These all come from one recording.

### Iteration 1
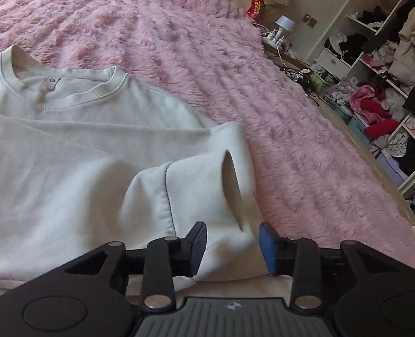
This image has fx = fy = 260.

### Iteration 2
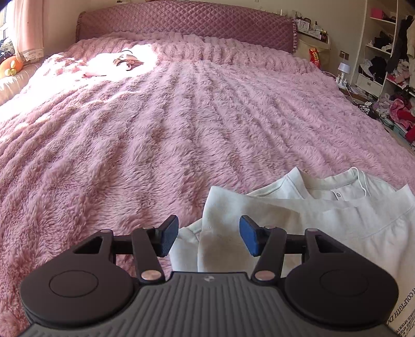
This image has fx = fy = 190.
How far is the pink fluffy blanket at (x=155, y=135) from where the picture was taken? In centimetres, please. 34.8cm
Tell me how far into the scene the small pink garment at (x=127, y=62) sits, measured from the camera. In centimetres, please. 84.1cm
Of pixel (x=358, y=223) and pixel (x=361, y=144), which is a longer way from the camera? Pixel (x=361, y=144)
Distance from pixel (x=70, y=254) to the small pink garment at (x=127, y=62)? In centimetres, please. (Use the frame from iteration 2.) 106.4cm
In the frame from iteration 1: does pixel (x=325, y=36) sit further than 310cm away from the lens No
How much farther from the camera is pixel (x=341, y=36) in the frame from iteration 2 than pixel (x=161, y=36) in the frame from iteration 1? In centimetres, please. 91.8cm
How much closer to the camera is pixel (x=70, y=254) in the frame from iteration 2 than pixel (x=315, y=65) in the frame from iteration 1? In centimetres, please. 228.7cm
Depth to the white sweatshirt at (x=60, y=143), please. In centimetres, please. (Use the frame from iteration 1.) 20.1cm
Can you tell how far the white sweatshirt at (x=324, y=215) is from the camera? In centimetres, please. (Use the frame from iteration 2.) 22.6cm
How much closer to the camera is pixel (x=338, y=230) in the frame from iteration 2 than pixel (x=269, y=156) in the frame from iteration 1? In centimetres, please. 14.7cm
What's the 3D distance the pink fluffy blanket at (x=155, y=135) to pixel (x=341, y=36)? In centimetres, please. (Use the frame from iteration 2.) 258.9cm
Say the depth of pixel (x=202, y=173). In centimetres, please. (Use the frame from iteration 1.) 19.0cm
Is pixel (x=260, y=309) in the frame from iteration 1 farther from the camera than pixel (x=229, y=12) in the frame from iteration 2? No
